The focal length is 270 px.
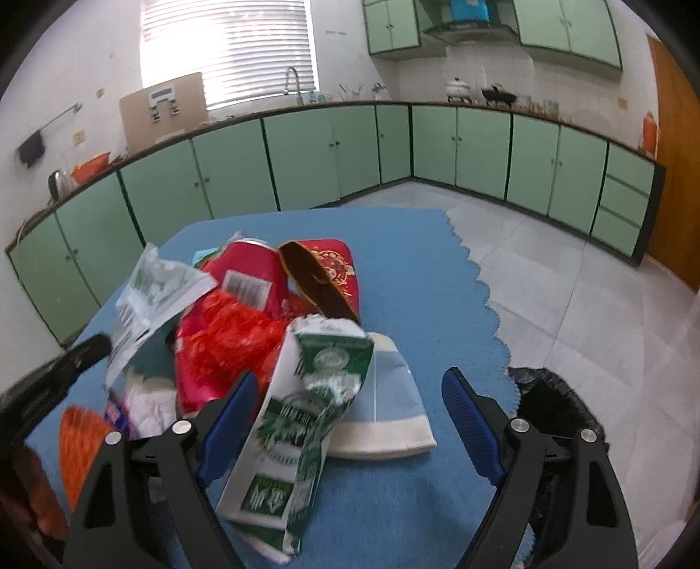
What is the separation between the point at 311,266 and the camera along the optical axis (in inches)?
8.00

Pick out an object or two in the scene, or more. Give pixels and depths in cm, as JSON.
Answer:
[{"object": "crushed green milk carton", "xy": [306, 420], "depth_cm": 11.6}, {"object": "black-lined trash bin", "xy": [556, 407], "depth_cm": 35.0}]

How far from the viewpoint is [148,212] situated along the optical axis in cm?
108.8

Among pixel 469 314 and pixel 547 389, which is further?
pixel 547 389

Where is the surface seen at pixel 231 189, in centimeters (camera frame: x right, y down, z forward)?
(-69.4, -63.5, 136.4)

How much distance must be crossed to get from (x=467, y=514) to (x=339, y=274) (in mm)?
217

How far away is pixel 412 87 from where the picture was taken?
2.174 m

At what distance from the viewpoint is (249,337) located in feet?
0.474

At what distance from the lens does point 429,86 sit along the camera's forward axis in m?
2.033

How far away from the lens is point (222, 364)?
5.36 inches

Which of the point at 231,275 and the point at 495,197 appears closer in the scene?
the point at 231,275

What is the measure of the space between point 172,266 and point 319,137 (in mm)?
1696

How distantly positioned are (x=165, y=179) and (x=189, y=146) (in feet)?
0.706

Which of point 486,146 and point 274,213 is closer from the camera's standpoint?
point 274,213

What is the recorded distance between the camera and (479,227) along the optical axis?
1474 millimetres

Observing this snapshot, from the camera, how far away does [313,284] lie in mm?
207

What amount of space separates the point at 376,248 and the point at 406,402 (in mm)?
224

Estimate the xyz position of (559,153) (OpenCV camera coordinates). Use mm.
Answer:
(1376, -956, 1176)
